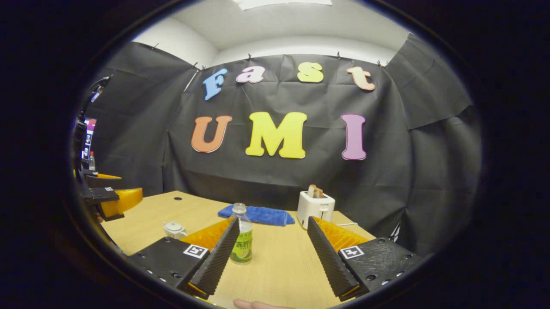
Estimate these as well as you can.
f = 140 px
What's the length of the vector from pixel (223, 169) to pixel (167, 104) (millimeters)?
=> 996 millimeters
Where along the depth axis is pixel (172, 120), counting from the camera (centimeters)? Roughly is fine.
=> 101 centimeters
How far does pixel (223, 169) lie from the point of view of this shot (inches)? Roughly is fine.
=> 33 inches
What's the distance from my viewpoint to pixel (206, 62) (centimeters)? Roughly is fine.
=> 126 centimeters
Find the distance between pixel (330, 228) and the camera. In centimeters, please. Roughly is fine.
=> 11 centimeters
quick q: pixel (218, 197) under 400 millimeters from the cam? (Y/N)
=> N
